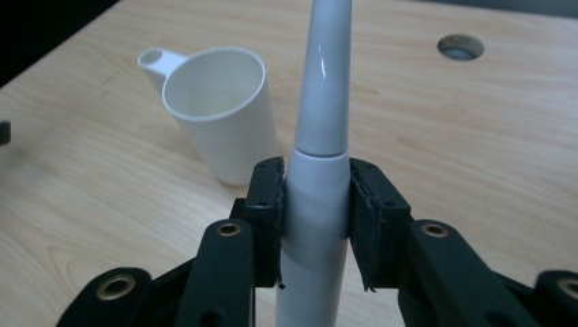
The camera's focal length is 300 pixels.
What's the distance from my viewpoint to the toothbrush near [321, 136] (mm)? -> approximately 83 millimeters
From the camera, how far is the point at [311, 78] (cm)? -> approximately 8.1 centimeters
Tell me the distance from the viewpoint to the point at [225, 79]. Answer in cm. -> approximately 25.0 centimeters
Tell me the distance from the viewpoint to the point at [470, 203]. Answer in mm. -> approximately 235 millimeters
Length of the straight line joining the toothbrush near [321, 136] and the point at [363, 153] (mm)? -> approximately 202 millimeters
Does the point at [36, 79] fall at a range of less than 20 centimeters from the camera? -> nope
